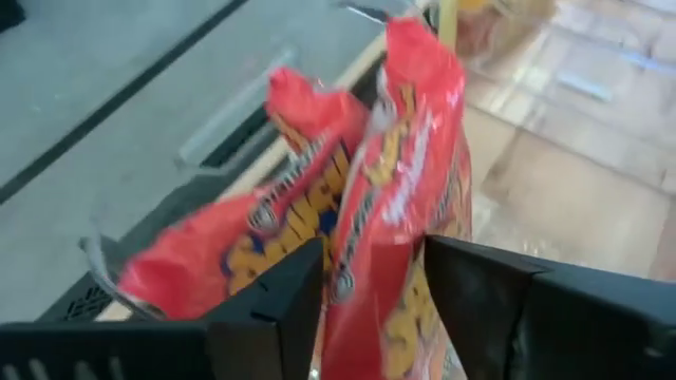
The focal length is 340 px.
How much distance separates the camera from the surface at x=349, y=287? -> 82 millimetres
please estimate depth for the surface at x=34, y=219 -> 1234 millimetres
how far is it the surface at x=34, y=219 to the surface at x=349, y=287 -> 1611 millimetres
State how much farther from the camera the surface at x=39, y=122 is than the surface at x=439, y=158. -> 1368 millimetres
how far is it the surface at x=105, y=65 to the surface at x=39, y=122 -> 380 millimetres
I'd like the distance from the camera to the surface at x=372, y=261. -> 85 millimetres
